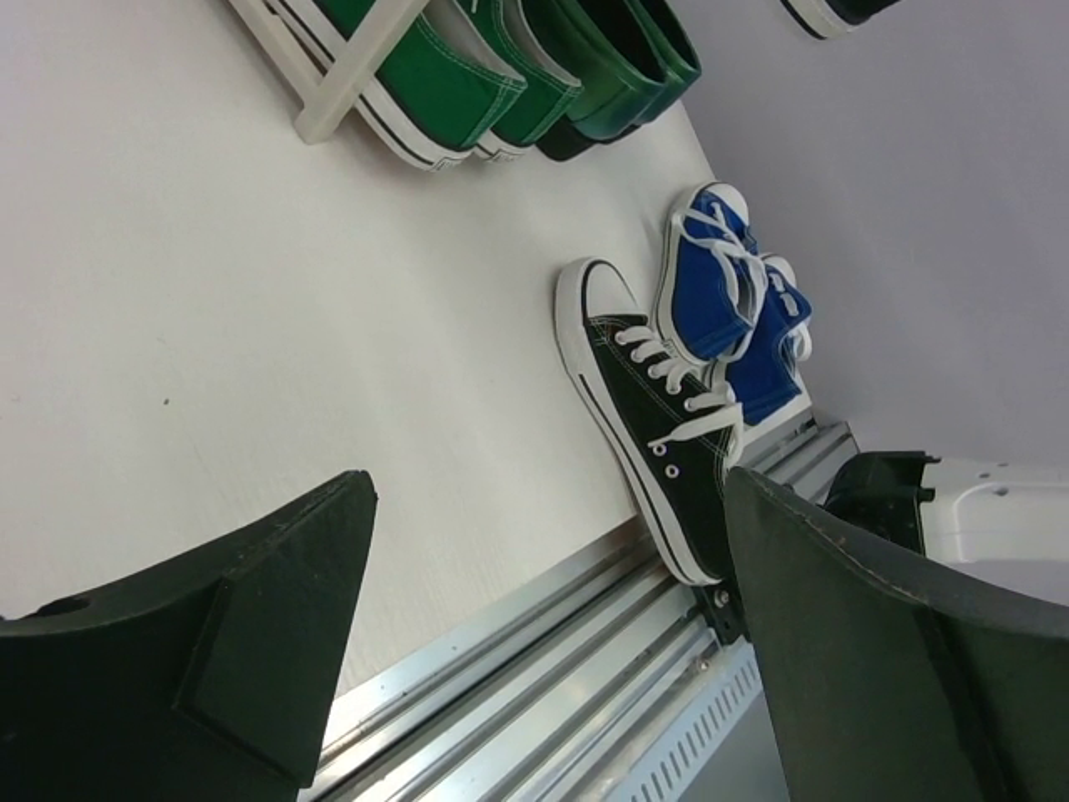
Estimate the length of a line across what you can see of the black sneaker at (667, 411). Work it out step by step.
True size ≈ 7.8 cm
Opposite edges: (609, 441), (707, 391)
Size in the image = √((707 - 609)² + (441 - 391)²) = 110 px
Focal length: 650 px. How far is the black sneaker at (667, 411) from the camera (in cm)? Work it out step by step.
Distance from the camera = focal length · true size / size in the image = 650 · 7.8 / 110 = 46.1 cm
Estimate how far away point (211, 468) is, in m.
0.29
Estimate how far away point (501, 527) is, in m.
0.39
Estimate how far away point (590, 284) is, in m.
0.47
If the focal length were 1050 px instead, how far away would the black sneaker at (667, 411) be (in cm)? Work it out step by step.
Distance from the camera = focal length · true size / size in the image = 1050 · 7.8 / 110 = 74.5 cm
